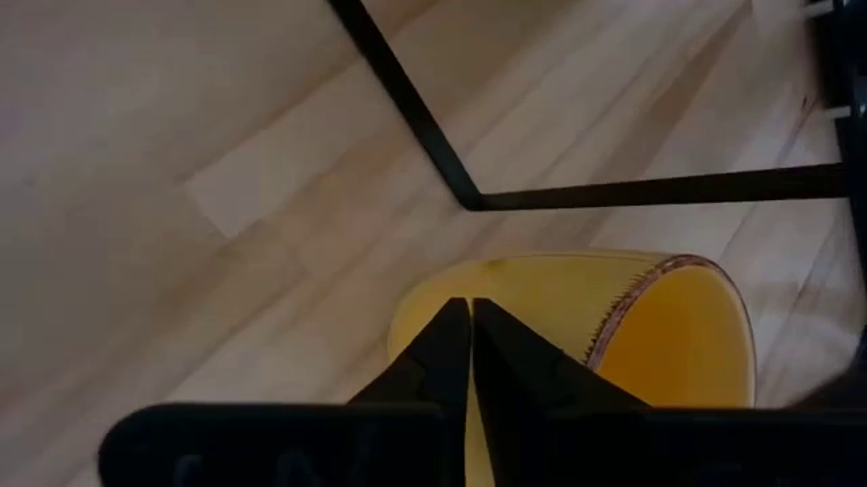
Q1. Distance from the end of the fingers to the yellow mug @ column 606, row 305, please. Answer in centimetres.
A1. Approx. 3.1 cm.

